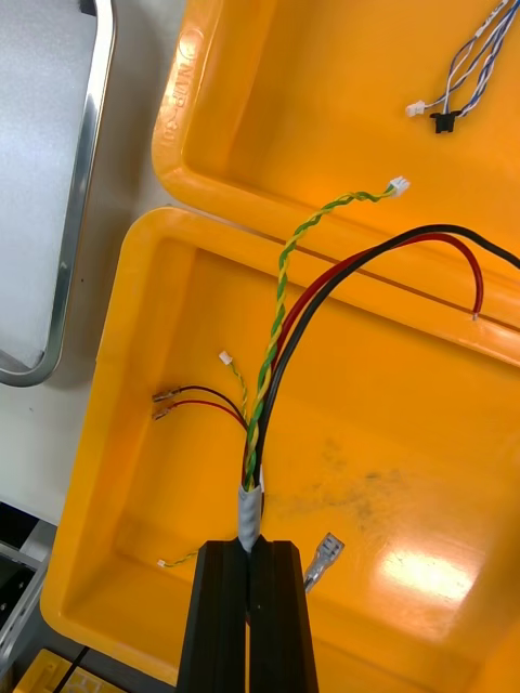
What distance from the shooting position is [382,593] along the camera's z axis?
1.042 ft

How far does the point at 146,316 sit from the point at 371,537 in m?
0.222

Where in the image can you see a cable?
(280, 315)

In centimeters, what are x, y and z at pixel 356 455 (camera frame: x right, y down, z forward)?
(7.2, 7.4, 29.1)

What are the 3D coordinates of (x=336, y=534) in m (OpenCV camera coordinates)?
(0.062, 0.137, 0.310)

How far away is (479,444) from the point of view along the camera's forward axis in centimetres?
27.5

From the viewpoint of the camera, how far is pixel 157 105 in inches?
10.06

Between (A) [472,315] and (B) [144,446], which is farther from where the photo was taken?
(B) [144,446]

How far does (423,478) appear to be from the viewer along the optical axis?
0.942 ft

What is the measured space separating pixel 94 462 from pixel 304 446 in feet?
0.449

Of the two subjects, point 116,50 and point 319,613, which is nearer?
point 116,50

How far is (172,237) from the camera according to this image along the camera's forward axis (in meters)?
0.208

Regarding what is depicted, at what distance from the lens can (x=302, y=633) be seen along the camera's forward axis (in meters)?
0.080

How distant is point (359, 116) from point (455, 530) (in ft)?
0.900

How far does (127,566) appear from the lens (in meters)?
0.345

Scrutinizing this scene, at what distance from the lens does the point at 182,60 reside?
185mm

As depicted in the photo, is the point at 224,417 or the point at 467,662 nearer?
the point at 224,417

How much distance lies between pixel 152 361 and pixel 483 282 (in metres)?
0.195
